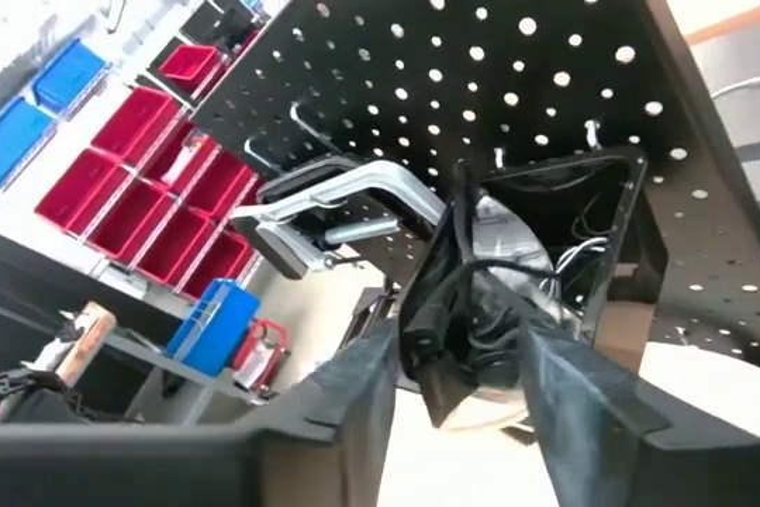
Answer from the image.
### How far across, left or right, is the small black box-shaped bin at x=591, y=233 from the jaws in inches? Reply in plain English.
Roughly 2.9 inches to the right.

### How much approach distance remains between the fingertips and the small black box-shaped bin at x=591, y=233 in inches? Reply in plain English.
4.6 inches or so.

